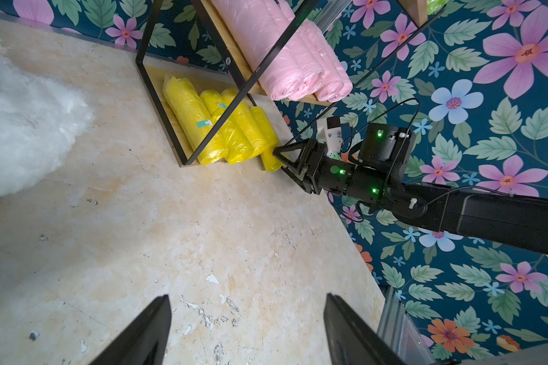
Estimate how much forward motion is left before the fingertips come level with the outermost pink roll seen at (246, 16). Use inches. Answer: 8.9in
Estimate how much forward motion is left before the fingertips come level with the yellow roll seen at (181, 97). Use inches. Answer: 12.2in
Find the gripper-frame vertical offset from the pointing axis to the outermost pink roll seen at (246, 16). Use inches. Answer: 5.6in up
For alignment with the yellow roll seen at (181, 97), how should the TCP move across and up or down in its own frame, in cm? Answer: 11.5cm to the left, 5.7cm up
